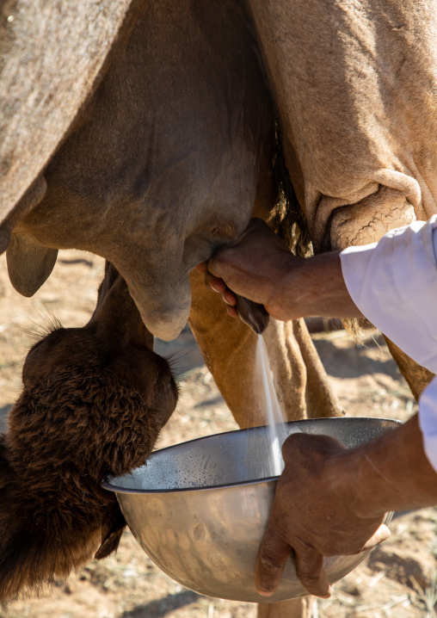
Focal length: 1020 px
How long is the metal bowl seen at (222, 506) from one end to the other, in inches? Format: JSON
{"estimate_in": 11}
